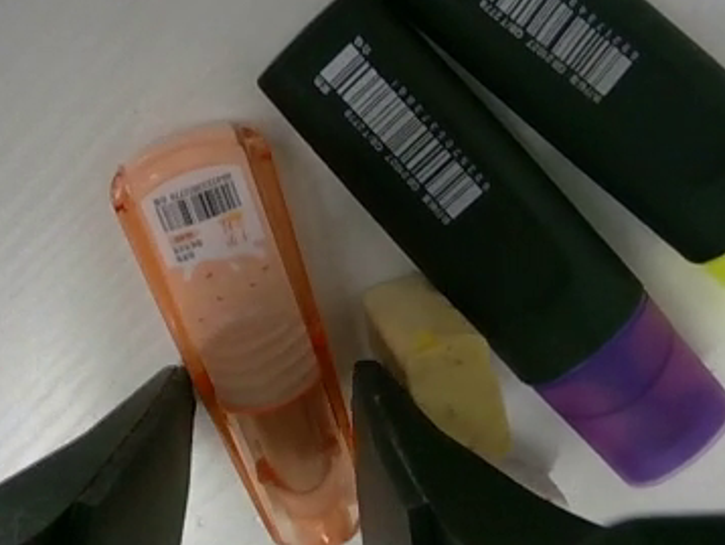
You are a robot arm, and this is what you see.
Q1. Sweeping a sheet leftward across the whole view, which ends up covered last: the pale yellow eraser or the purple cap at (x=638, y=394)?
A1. the pale yellow eraser

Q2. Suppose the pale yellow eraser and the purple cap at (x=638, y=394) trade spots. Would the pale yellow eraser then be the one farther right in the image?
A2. yes

